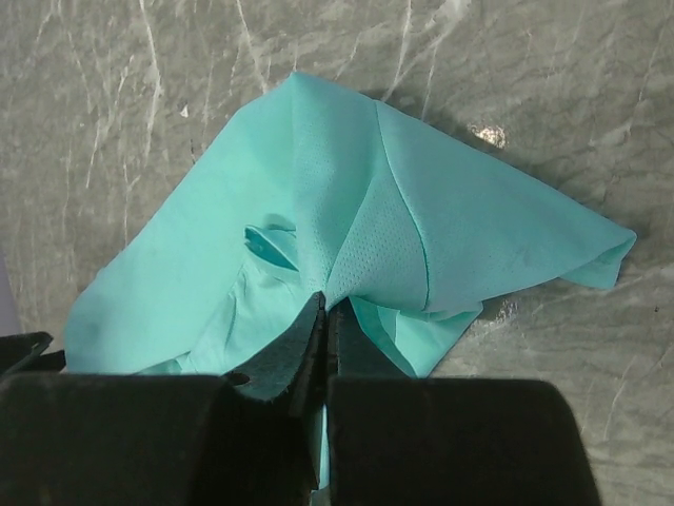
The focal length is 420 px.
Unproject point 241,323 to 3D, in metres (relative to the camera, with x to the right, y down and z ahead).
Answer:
(-0.082, 0.057, 0.326)

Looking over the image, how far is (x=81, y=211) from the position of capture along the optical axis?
472mm

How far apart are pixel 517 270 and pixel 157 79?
0.333 m

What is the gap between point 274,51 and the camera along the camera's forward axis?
0.280 m

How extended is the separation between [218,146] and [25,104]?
369mm

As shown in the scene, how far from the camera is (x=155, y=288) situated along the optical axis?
386 millimetres

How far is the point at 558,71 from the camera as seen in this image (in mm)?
192

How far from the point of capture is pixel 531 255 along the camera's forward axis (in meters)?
0.177

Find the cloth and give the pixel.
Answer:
[358, 221]

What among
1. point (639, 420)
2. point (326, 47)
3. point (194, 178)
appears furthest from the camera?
point (194, 178)

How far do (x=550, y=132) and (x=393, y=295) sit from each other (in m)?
0.120

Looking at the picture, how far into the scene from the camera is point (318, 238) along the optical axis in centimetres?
15.2

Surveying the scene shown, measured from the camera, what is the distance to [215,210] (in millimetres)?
328

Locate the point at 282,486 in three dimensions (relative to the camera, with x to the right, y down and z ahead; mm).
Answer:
(-9, 36, 62)

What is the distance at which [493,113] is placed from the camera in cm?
21.1

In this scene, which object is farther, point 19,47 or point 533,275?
point 19,47

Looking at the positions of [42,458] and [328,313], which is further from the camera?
[328,313]

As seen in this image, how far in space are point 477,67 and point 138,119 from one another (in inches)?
12.22
